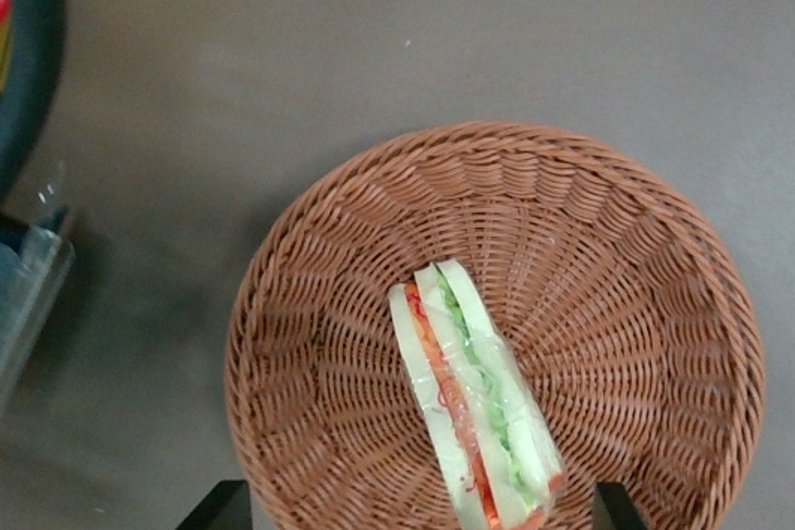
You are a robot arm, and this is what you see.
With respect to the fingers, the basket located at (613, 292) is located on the right.
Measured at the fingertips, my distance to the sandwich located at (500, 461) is 3.8 in.
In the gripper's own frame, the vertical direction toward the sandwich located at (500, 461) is down.
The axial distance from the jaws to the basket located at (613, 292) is 7.2 in.
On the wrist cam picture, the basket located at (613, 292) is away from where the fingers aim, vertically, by 1.2 in up.
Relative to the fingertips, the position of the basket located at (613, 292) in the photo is higher.
